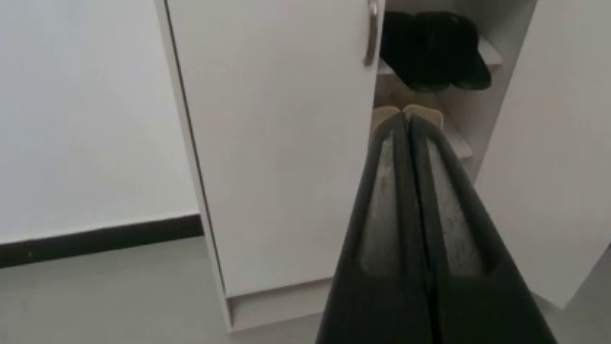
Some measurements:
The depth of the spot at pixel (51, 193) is 100.4 centimeters.
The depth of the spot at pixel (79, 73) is 83.8 centimeters.
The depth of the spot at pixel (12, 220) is 103.8 centimeters.
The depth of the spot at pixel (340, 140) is 67.7 centimeters.
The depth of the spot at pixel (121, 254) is 112.1 centimeters.
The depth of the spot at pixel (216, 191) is 68.5 centimeters.
